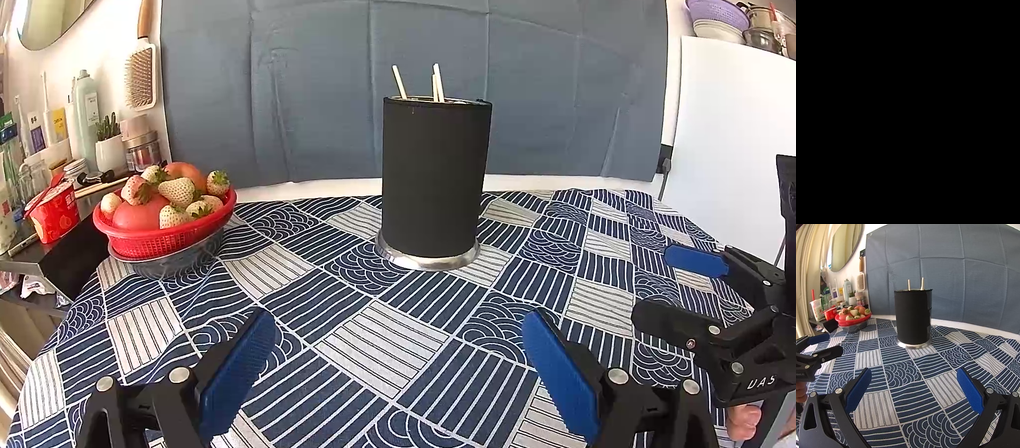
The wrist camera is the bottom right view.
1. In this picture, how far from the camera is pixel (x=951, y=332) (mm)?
That's 368 mm.
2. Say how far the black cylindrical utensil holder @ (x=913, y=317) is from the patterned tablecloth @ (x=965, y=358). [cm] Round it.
Roughly 17 cm.
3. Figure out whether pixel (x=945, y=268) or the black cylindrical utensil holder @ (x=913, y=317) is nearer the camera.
The black cylindrical utensil holder @ (x=913, y=317), by the look of it.
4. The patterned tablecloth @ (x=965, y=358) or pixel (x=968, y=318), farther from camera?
Pixel (x=968, y=318) is farther.
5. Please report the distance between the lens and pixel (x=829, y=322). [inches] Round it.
17 in, roughly.
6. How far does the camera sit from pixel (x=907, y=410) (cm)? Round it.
Its depth is about 14 cm.
